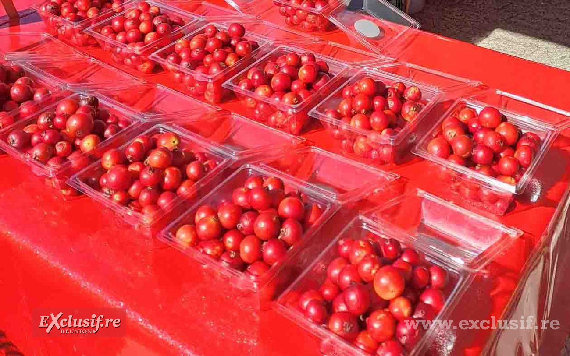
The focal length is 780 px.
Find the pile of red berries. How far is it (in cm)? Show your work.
Location: (376, 295)
Endpoints: (297, 303), (444, 288)
Span in pixels = sqrt((444 - 297)^2 + (303 - 288)^2) = 148 px
Real span ≈ 12.1 cm
Depth = focal length * real span / span in pixels = 780 * 12.1 / 148 = 63.8 cm
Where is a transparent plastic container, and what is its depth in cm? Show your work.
Location: (332, 253)
Endpoints: (273, 306), (458, 265)
Span in pixels = sqrt((458 - 273)^2 + (306 - 265)^2) = 189 px
Real span ≈ 16.1 cm
Depth = focal length * real span / span in pixels = 780 * 16.1 / 189 = 66.4 cm
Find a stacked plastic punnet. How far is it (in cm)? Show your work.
Location: (271, 221)
Endpoints: (197, 260), (365, 166)
Span in pixels = sqrt((365 - 197)^2 + (260 - 166)^2) = 193 px
Real span ≈ 17.5 cm
Depth = focal length * real span / span in pixels = 780 * 17.5 / 193 = 70.7 cm
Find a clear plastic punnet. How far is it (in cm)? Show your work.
Location: (397, 300)
Endpoints: (301, 326), (495, 221)
Span in pixels = sqrt((495 - 301)^2 + (326 - 221)^2) = 221 px
Real span ≈ 18.7 cm
Depth = focal length * real span / span in pixels = 780 * 18.7 / 221 = 66.0 cm
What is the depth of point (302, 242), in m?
0.694
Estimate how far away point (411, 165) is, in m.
0.817
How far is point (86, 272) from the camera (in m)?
0.717
